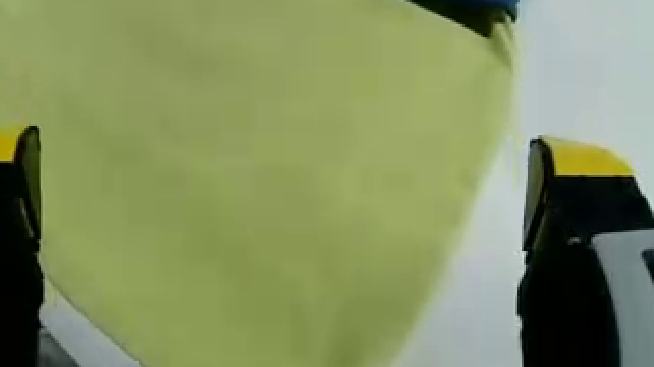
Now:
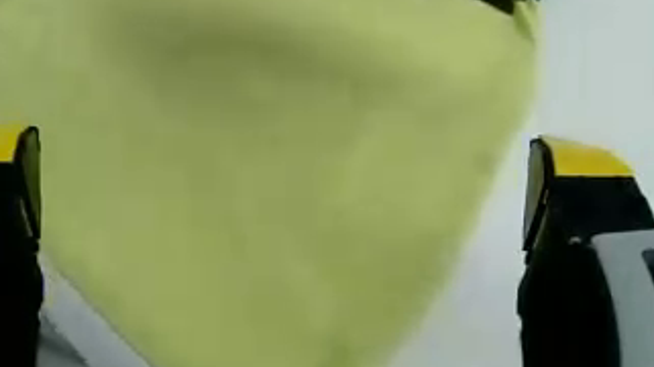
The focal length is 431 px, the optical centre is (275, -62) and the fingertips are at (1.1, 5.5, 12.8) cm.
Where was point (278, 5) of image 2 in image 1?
[264, 24]
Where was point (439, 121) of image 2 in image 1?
[424, 137]
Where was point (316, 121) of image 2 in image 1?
[306, 137]
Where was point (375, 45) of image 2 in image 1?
[360, 66]
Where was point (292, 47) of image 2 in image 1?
[279, 64]
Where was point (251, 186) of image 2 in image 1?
[245, 200]
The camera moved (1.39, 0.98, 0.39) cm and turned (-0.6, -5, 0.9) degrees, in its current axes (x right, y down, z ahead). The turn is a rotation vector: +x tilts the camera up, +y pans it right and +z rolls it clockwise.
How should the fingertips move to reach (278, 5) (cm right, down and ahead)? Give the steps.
Same point in image 1: (264, 24)
Lens distortion: small
With the camera's turn undone = (264, 24) rotated by (0.6, 5, -0.9) degrees = (303, 19)
Shift in x = 303 - 278 = 25 px
Pixels from centre = 303 - 275 = 28 px
Depth = (focal length * move right - pixels from centre * move ahead) / shift = (431 * 1.39 - 28 * 0.39) / 25 = (599.09 - 10.92) / 25 = 588.17 / 25 = 23.5 cm
Right of the camera = (x - centre x) * depth / focal length = (278 - 275) * 23.5 / 431 = 0.2 cm
Down from the camera = (y - centre y) * depth / focal length = (5 - (-62)) * 23.5 / 431 = 3.7 cm
From the fingertips = (right, down, depth) - fingertips = (0.2, 3.7, 23.5) - (1.1, 5.5, 12.8) = (-0.9, -1.8, 10.7) cm
Is that point where the fingertips would close? no
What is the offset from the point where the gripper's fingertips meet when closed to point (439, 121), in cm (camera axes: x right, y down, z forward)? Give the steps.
Same point in image 1: (424, 137)
Lens distortion: significant, but it mostly cancels in the depth
With the camera's turn undone = (424, 137) rotated by (0.6, 5, -0.9) degrees = (470, 136)
Shift in x = 470 - 439 = 31 px
Pixels from centre = 470 - 275 = 195 px
Depth = (focal length * move right - pixels from centre * move ahead) / shift = (431 * 1.39 - 195 * 0.39) / 31 = (599.09 - 76.05) / 31 = 523.04 / 31 = 16.9 cm
Right of the camera ~ 7.3 cm
Down from the camera ~ 8.1 cm
From the fingertips = (right, down, depth) - fingertips = (7.3, 8.1, 16.9) - (1.1, 5.5, 12.8) = (6.2, 2.6, 4.1) cm
Is that point where the fingertips would close? no
